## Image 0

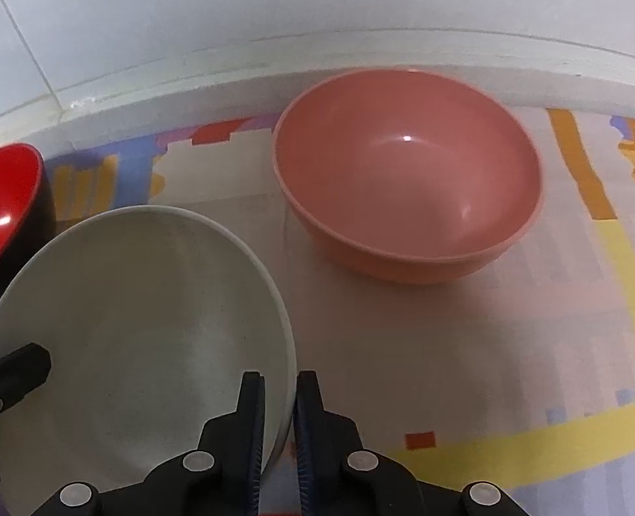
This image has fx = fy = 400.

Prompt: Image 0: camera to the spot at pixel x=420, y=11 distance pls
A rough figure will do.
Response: Approximately 20 cm.

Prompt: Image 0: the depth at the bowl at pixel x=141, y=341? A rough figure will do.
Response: Approximately 15 cm.

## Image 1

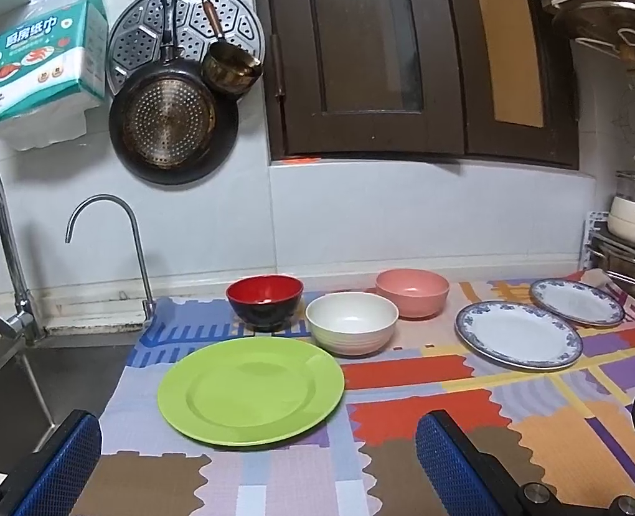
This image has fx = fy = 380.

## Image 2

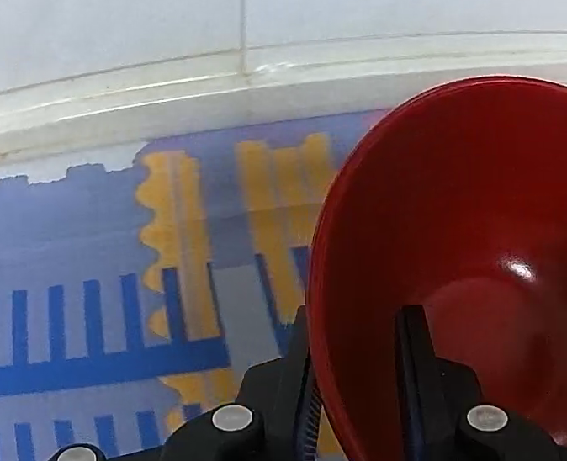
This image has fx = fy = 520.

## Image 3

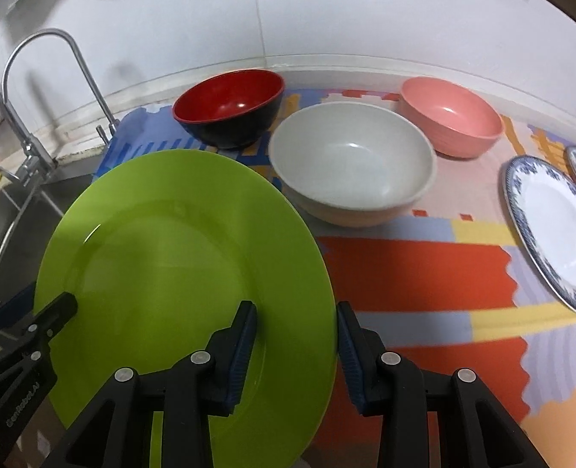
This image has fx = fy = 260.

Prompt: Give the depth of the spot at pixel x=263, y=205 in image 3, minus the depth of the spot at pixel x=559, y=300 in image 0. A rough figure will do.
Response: -5 cm.

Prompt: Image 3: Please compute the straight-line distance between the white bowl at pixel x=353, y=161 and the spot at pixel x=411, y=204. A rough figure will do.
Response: Approximately 9 cm.

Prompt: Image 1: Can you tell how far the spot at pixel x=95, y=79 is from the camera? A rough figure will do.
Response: Approximately 45 cm.

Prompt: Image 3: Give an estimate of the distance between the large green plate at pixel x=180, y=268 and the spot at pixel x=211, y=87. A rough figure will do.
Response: Approximately 23 cm.

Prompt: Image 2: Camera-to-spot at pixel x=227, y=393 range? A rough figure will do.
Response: Approximately 24 cm.

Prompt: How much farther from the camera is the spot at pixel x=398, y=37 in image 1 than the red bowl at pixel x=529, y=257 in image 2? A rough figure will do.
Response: 50 cm.

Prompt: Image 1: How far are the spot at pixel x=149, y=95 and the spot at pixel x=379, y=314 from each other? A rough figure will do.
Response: Approximately 48 cm.

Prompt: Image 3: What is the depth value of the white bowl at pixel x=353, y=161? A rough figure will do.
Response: Approximately 23 cm.

